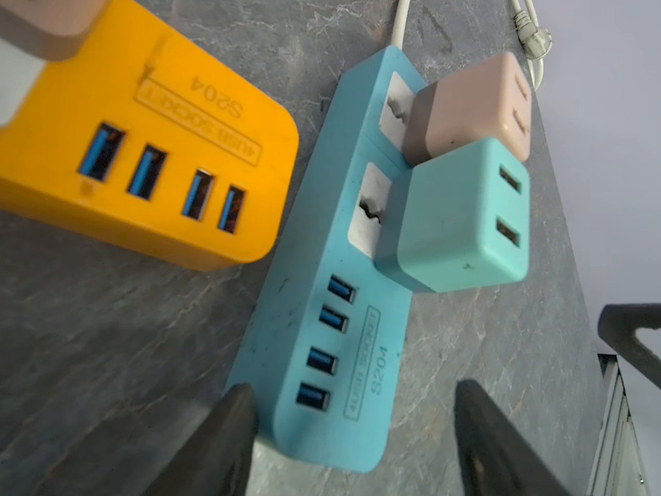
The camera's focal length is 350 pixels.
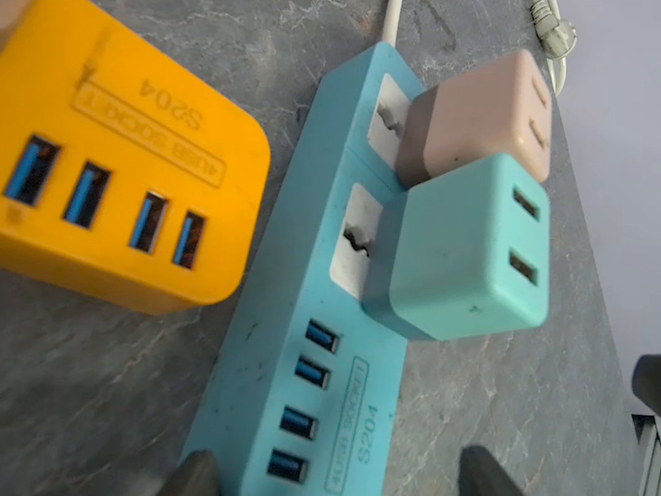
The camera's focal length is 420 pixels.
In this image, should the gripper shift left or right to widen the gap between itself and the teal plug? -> Left
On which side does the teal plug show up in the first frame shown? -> Right
